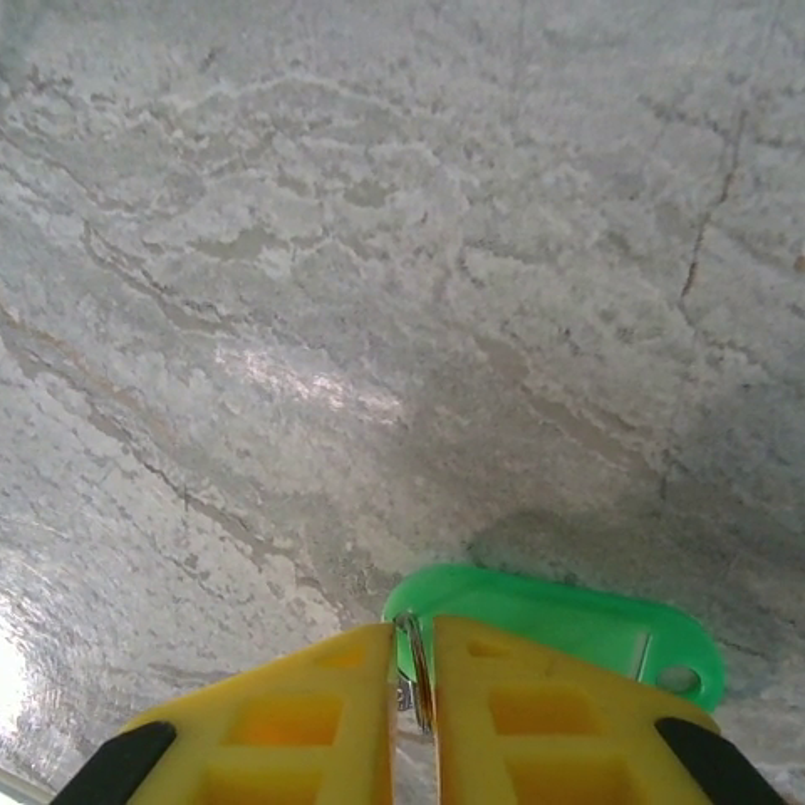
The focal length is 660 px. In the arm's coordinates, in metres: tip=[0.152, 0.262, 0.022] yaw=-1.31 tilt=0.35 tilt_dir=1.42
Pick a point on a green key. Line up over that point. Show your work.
Green key: at (564, 624)
Going straight down, the gripper lands at: (418, 645)
Error right in the picture ≈ 0.019 m
Error up in the picture ≈ 0.006 m
Picture right, in the arm's axes = (cos(yaw), sin(yaw)) = (cos(-1.31), sin(-1.31)) = (0.258, -0.966)
Picture up, in the arm's axes = (-sin(yaw), cos(yaw)) = (0.966, 0.258)
Move = error right × picture right + error up × picture up = 0.019 × (0.258, -0.966) + 0.006 × (0.966, 0.258) = (0.011, -0.017) m
Target = tip + move = (0.152, 0.262) + (0.011, -0.017) = (0.163, 0.245) m
Distance to move = √(0.011² + (-0.017)²) = 0.02025 m
Already lined up (within 0.02 m)? 0.02025 ≥ 0.02, so no
